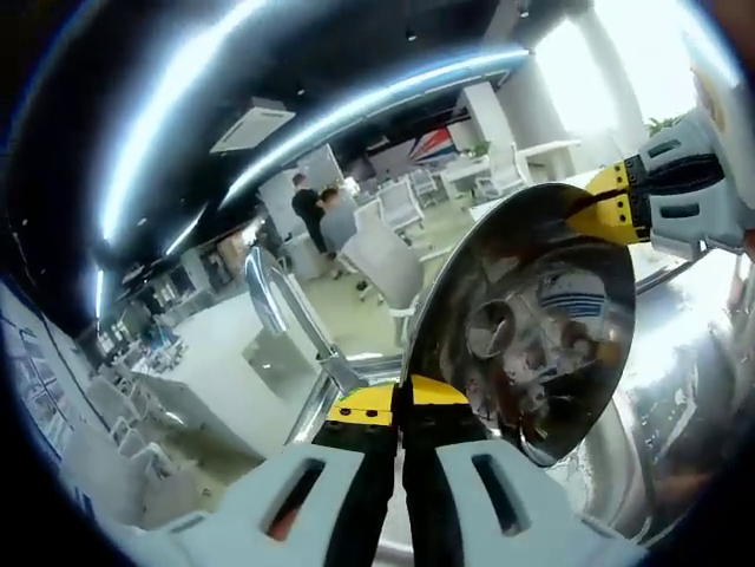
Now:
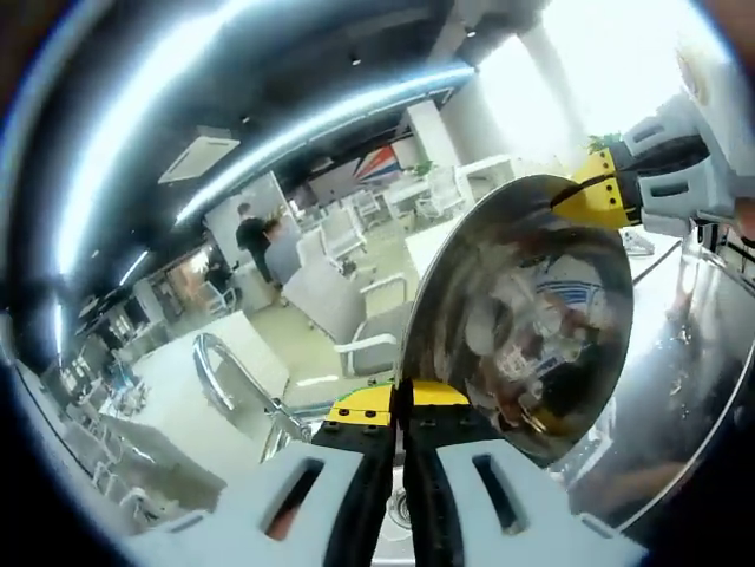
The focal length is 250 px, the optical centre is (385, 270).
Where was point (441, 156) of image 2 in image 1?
[499, 137]
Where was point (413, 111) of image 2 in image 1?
[470, 92]
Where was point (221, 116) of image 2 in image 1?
[274, 88]
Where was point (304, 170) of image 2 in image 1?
[361, 146]
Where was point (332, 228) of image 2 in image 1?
[389, 201]
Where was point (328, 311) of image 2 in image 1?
[387, 274]
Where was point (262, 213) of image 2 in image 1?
[317, 185]
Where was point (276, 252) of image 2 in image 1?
[332, 220]
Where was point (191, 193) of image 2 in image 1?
[244, 164]
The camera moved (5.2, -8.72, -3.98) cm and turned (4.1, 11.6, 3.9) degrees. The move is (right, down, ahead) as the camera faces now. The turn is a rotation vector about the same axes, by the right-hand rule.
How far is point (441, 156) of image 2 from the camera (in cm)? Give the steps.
In image 1: (499, 137)
Lens distortion: too large to triangulate
Estimated depth ≈ 520.6 cm
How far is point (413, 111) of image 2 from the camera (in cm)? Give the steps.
In image 1: (470, 92)
Lens distortion: too large to triangulate
Estimated depth ≈ 485.8 cm
